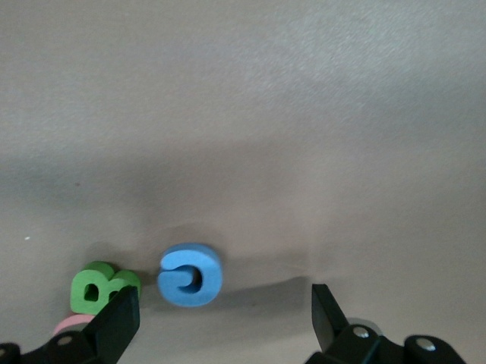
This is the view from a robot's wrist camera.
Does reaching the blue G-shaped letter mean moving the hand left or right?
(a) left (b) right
(a) left
